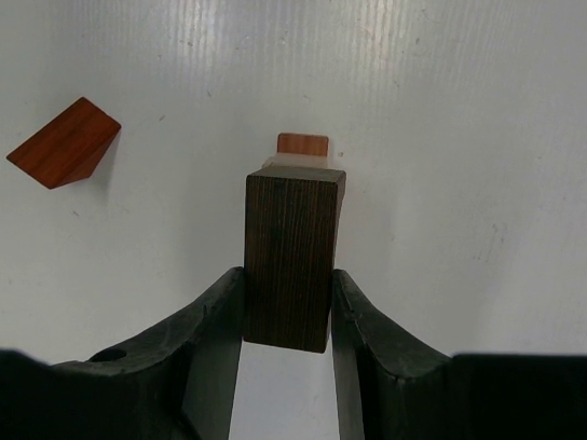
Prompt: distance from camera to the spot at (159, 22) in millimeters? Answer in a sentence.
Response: Seen from the camera, the spot at (159, 22) lies at a depth of 249 mm.

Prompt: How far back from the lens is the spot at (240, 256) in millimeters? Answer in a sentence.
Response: Seen from the camera, the spot at (240, 256) lies at a depth of 285 mm.

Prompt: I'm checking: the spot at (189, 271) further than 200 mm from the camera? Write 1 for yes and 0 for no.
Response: 1

